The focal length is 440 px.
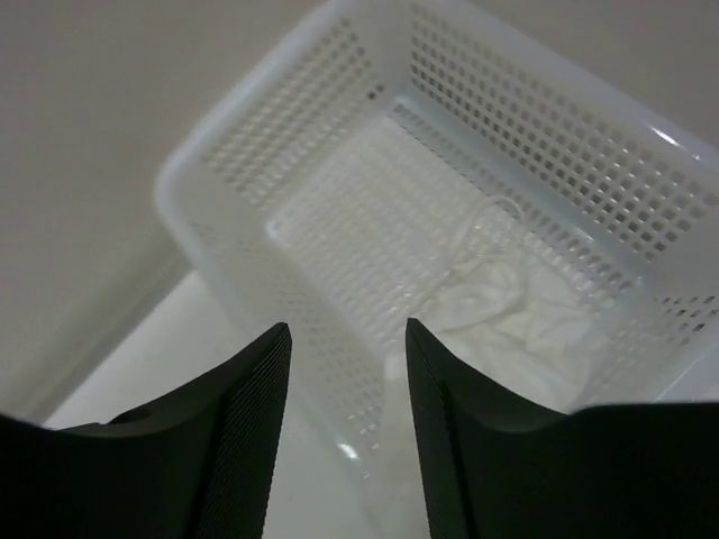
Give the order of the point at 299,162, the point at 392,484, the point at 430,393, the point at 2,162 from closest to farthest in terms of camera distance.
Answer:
the point at 430,393
the point at 392,484
the point at 2,162
the point at 299,162

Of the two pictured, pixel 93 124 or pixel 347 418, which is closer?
pixel 347 418

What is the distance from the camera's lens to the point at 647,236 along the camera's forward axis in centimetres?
29.3

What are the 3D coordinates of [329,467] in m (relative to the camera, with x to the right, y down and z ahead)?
(-0.025, 0.153, 0.347)

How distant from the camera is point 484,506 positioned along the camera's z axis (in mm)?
60

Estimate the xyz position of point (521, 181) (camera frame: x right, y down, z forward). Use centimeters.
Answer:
(12.8, -7.4, 35.2)

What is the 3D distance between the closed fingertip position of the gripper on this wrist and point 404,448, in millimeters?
170

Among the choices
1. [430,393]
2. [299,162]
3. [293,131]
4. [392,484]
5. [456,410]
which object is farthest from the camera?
[299,162]

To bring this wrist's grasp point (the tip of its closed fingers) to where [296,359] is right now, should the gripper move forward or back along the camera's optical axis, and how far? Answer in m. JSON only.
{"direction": "forward", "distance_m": 0.128}

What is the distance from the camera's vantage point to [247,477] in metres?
0.096

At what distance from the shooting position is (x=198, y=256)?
30.6 centimetres

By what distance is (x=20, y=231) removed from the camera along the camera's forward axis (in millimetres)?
321

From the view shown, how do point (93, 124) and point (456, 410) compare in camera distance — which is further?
point (93, 124)

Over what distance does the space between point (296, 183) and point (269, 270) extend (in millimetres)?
97

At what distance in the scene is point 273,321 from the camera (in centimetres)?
29.5

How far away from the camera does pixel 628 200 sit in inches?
11.15

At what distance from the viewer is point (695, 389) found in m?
0.210

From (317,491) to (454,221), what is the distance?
24.2 centimetres

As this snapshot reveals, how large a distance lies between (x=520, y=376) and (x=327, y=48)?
0.283 m

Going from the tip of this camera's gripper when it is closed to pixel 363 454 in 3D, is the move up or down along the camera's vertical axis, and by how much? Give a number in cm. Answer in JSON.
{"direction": "down", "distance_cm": 8.5}

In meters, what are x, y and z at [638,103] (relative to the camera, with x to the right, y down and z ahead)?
(0.153, -0.094, 0.241)

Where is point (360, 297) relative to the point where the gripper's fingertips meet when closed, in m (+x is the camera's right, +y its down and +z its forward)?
(0.004, 0.000, 0.221)

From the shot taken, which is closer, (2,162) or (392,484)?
(392,484)

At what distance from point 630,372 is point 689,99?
148mm

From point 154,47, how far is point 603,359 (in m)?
0.360

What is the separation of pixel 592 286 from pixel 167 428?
1.056 feet

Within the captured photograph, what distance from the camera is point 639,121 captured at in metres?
0.242
